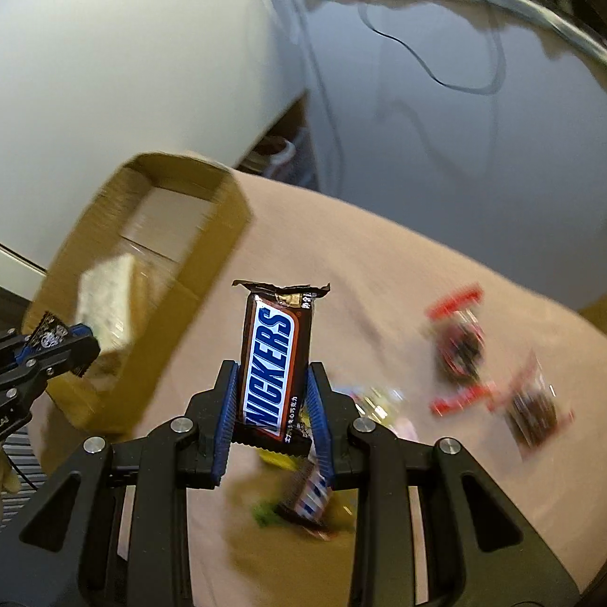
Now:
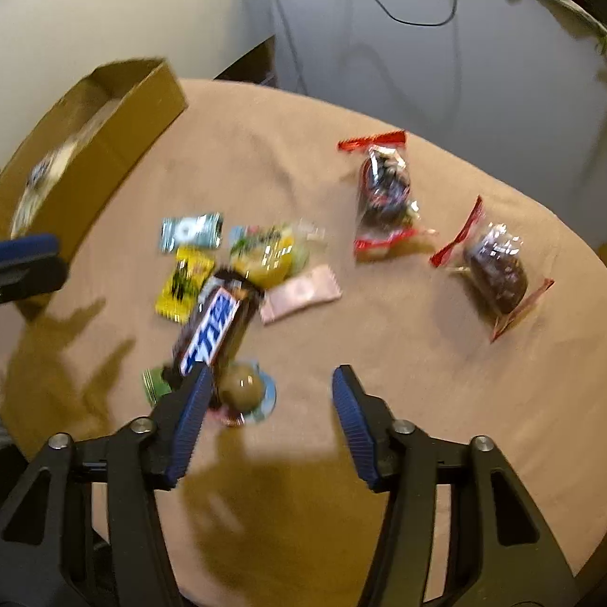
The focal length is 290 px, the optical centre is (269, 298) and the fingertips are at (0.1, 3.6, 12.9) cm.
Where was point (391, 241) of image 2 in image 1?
[463, 400]
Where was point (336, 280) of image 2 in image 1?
[416, 433]
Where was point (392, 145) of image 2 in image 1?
[469, 304]
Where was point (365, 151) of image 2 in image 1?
[450, 315]
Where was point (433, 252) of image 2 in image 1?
[491, 401]
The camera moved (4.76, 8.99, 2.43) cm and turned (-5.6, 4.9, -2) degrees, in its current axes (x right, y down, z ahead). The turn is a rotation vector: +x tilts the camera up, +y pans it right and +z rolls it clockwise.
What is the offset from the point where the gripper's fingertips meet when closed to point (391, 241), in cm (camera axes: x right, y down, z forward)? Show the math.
Same point in image 1: (463, 400)
Lens distortion: too large to triangulate
Depth ~ 14.9 cm
Right of the camera ~ 6.7 cm
Down from the camera ~ -3.1 cm
From the fingertips = (right, down, depth) - fingertips = (6.7, -3.1, 14.9) - (0.1, 3.6, 12.9) = (6.6, -6.7, 2.0) cm
Between the fingers? no
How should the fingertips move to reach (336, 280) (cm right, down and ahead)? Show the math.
Same point in image 1: (416, 433)
Lens distortion: too large to triangulate
Depth ~ 16.2 cm
Right of the camera = (x - centre x) * depth / focal length = (336 - 269) * 16.2 / 290 = 3.7 cm
Down from the camera = (y - centre y) * depth / focal length = (280 - 298) * 16.2 / 290 = -1.0 cm
From the fingertips = (right, down, depth) - fingertips = (3.7, -1.0, 16.2) - (0.1, 3.6, 12.9) = (3.6, -4.6, 3.3) cm
Between the fingers? no
